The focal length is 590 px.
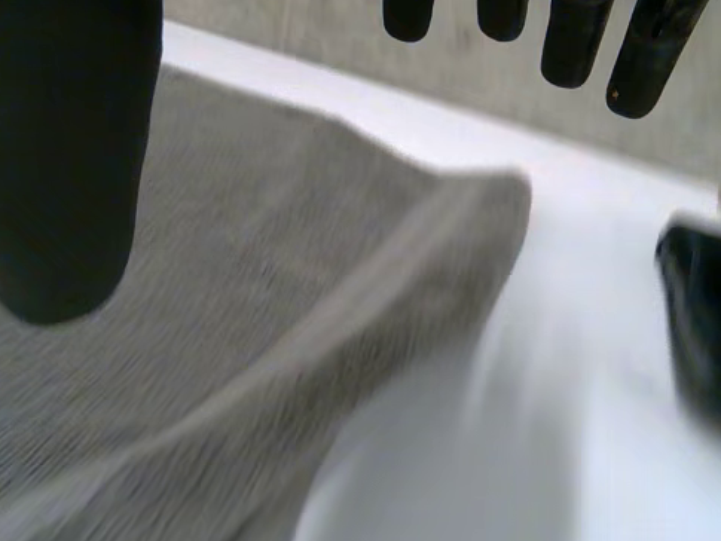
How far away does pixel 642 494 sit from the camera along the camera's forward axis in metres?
0.231

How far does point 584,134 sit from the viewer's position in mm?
599

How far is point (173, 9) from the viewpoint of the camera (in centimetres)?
72.1

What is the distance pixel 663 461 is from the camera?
0.816ft

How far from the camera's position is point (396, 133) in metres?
0.539

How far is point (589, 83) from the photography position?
57.4cm

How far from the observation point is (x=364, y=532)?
19.5 centimetres

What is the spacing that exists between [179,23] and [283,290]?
1.814ft

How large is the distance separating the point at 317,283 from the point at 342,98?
13.15 inches

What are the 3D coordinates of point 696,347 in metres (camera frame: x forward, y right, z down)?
(0.307, 0.181, 0.041)

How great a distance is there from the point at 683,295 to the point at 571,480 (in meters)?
0.177

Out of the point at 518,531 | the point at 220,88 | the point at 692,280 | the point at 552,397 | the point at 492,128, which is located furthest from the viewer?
the point at 492,128

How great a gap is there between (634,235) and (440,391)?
11.17 inches

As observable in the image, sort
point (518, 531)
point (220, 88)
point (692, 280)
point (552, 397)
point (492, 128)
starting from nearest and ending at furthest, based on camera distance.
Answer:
point (518, 531) → point (552, 397) → point (692, 280) → point (220, 88) → point (492, 128)

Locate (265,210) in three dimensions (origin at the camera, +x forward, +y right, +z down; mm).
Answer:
(364, -58, -37)

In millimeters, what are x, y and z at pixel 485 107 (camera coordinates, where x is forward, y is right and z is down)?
(627, 136, -178)

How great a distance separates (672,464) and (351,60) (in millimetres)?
545

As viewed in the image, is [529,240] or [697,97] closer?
[529,240]

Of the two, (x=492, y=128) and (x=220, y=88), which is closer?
(x=220, y=88)

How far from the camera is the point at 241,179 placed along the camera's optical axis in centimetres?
38.8

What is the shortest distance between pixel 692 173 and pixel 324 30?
425 mm

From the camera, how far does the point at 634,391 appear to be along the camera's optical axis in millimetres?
285

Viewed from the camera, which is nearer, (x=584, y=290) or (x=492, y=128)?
(x=584, y=290)
